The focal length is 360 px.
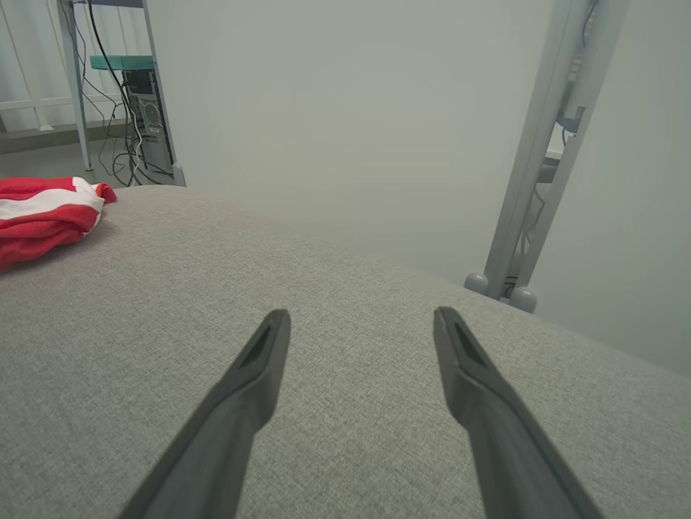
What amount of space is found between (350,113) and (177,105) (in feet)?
1.97

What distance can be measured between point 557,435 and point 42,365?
282mm

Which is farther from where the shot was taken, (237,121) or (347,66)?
(237,121)

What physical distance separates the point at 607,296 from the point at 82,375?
588 mm

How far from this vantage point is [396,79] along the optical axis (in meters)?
0.57

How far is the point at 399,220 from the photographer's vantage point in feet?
2.14

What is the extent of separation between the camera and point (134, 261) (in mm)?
310

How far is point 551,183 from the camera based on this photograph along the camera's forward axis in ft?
1.58

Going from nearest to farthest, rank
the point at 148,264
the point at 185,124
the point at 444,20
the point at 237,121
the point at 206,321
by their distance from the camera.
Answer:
the point at 206,321 → the point at 148,264 → the point at 444,20 → the point at 237,121 → the point at 185,124

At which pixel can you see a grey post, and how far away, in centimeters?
(538, 152), 47.9 centimeters

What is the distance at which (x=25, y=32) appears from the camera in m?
1.79

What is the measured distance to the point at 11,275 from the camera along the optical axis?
0.28m

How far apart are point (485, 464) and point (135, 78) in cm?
189.3

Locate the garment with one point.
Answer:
(6, 216)

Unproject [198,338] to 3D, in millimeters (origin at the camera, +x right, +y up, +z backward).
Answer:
(-92, -49, -222)

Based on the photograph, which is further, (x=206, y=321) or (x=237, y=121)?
(x=237, y=121)

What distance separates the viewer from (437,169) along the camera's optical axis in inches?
22.53

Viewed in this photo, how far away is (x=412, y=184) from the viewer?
0.61 m

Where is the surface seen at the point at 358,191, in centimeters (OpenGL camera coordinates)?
(2.4, 13.0, -69.5)
